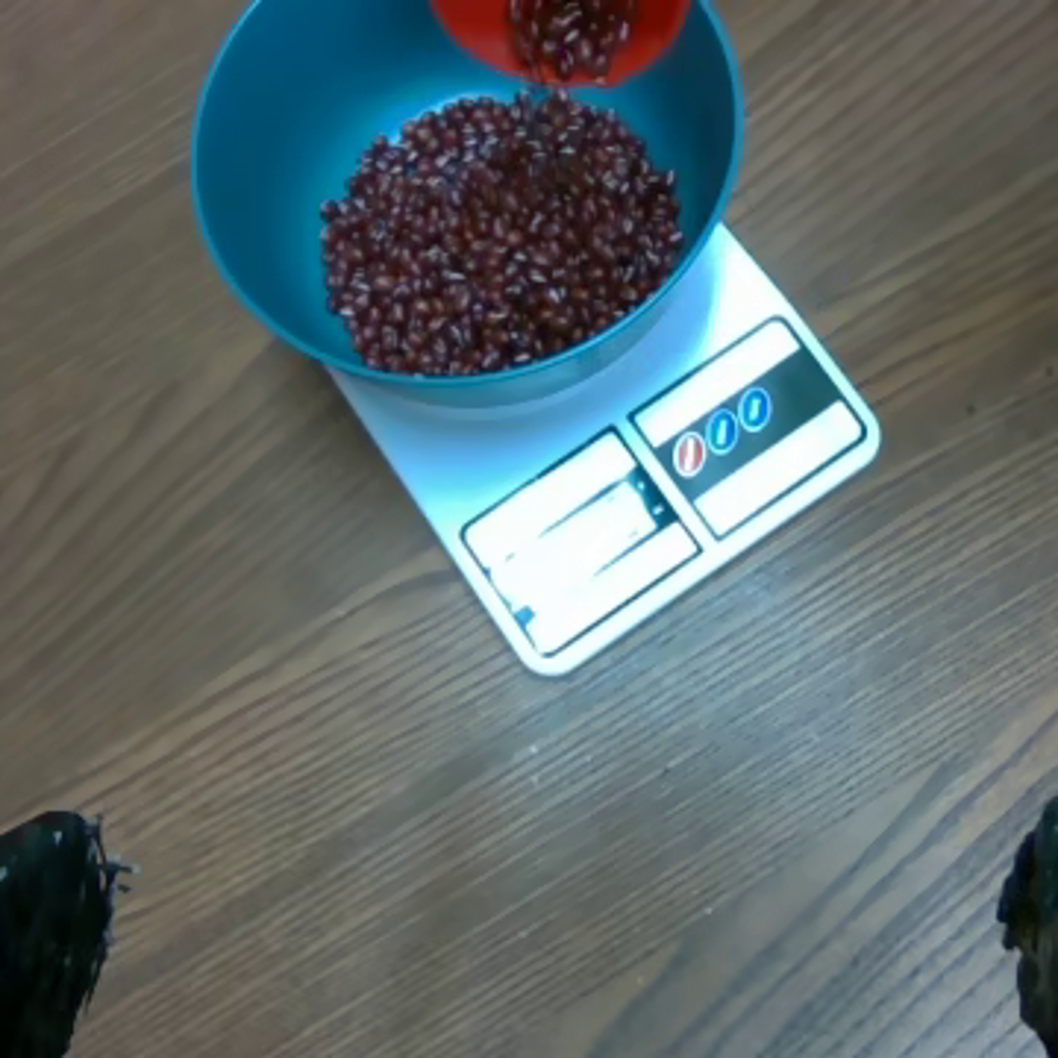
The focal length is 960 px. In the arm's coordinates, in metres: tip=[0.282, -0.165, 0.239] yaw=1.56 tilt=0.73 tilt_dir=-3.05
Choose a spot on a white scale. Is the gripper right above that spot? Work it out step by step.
White scale: pixel (598, 489)
Going straight down, the gripper lands at: (627, 816)
Error right in the image: about -0.009 m
Error up in the image: about 0.113 m
Image right, in the arm's axes = (cos(yaw), sin(yaw)) = (cos(1.56), sin(1.56)) = (0.011, 1.000)
Image up, in the arm's axes = (-sin(yaw), cos(yaw)) = (-1.000, 0.011)
Move = error right * image right + error up * image up = -0.009 * (0.011, 1.000) + 0.113 * (-1.000, 0.011) = (-0.113, -0.008) m
Goal = tip + move = (0.282, -0.165) + (-0.113, -0.008) = (0.169, -0.173) m
Distance to move = sqrt((-0.113)^2 + (-0.008)^2) = 0.113 m
Lined up (within 0.02 m)? 0.113 >= 0.02, so no
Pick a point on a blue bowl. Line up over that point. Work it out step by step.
Blue bowl: pixel (336, 69)
Going straight down, the gripper lands at: (627, 816)
Error right in the image: about -0.100 m
Error up in the image: about 0.252 m
Image right, in the arm's axes = (cos(yaw), sin(yaw)) = (cos(1.56), sin(1.56)) = (0.011, 1.000)
Image up, in the arm's axes = (-sin(yaw), cos(yaw)) = (-1.000, 0.011)
Move = error right * image right + error up * image up = -0.100 * (0.011, 1.000) + 0.252 * (-1.000, 0.011) = (-0.253, -0.097) m
Goal = tip + move = (0.282, -0.165) + (-0.253, -0.097) = (0.029, -0.262) m
Distance to move = sqrt((-0.253)^2 + (-0.097)^2) = 0.271 m
Lined up already (within 0.02 m)? 0.271 >= 0.02, so no
